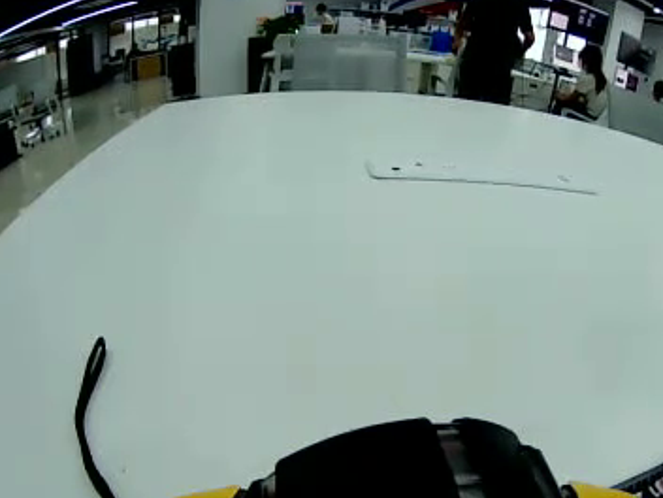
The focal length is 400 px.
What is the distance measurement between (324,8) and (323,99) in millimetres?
5912

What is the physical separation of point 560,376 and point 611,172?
0.522 meters

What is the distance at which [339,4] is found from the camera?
5.770m

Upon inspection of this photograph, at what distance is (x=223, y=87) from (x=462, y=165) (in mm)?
5310

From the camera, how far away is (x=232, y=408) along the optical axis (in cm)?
17.2

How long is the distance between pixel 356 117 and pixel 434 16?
609.7 cm

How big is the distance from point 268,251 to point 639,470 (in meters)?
0.270

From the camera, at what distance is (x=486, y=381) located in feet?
0.593

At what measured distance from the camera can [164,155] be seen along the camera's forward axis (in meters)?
0.511

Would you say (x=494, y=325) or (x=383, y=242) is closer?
(x=494, y=325)

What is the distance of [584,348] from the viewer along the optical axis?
198mm

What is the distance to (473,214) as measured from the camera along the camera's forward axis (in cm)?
34.8

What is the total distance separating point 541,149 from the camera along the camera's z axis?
22.76 inches

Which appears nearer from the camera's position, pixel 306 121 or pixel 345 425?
pixel 345 425

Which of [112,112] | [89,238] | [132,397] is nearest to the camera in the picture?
[132,397]

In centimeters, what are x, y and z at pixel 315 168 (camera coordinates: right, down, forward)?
(-2.0, -8.9, 43.7)

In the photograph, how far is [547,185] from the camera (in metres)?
0.429

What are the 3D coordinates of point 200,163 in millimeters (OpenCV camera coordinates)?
(-166, -109, 471)

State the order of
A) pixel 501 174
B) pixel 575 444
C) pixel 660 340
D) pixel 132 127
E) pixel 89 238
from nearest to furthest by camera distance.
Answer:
pixel 575 444 < pixel 660 340 < pixel 89 238 < pixel 501 174 < pixel 132 127

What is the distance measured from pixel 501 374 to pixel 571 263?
0.153 meters

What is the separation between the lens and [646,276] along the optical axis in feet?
0.874

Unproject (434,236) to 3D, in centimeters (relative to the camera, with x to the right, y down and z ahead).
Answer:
(8.0, -1.0, 30.7)

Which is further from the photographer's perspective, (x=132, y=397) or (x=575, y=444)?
(x=132, y=397)
